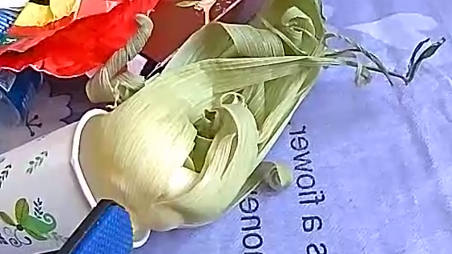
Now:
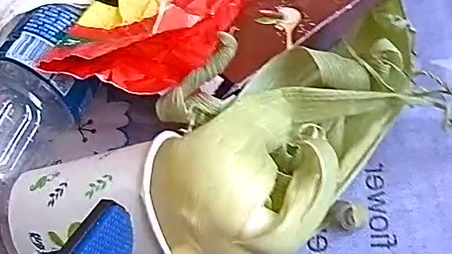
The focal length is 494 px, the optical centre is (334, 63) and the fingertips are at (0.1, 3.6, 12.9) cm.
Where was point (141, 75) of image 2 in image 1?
[71, 61]
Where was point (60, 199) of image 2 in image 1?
[6, 181]
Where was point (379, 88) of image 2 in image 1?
[292, 53]
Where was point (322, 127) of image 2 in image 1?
[242, 94]
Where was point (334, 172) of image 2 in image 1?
[253, 133]
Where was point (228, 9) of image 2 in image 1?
out of view
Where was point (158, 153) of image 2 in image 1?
[85, 128]
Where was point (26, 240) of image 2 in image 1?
out of view
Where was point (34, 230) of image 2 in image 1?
out of view
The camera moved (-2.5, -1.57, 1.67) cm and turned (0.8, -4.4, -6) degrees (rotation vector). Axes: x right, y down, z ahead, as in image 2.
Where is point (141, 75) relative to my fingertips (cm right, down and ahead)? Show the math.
In image 1: (71, 61)
Lens distortion: too large to triangulate
Depth ≈ 21.4 cm
Right of the camera ≈ -8.8 cm
Down from the camera ≈ 0.5 cm
From the fingertips = (right, down, depth) - fingertips = (-8.8, 0.5, 21.4) - (0.1, 3.6, 12.9) = (-8.9, -3.1, 8.5) cm
Between the fingers? no
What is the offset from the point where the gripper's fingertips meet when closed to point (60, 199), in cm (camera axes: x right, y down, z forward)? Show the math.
In image 1: (6, 181)
Lens distortion: too large to triangulate
Depth ≈ 17.5 cm
Right of the camera ≈ -11.3 cm
Down from the camera ≈ 5.6 cm
From the fingertips = (right, down, depth) - fingertips = (-11.3, 5.6, 17.5) - (0.1, 3.6, 12.9) = (-11.4, 2.0, 4.6) cm
Between the fingers? no
